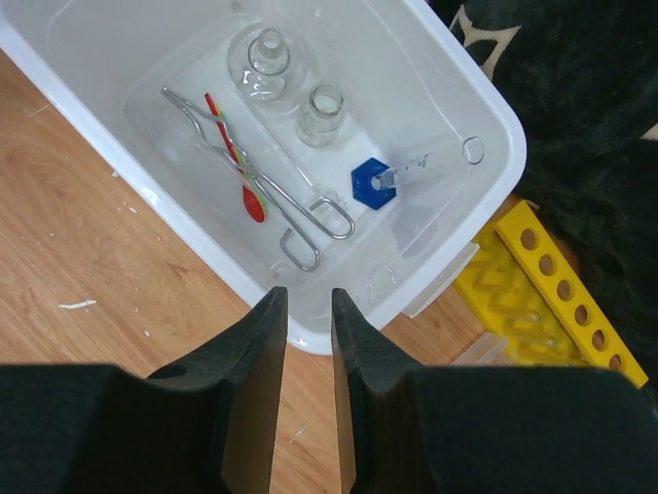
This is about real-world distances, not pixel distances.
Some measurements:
The direct distance between the spot at <454, 242> and the spot at <583, 346> works out to 9.0 in.
From where the picture was taken, the spot at <236, 92> is about 16.8 in away.
Relative to the camera, the spot at <50, 114> is deeper than the spot at <451, 144> by 2.2 in.
Of the spot at <597, 56> and the spot at <583, 346>, the one farther from the camera is the spot at <583, 346>.
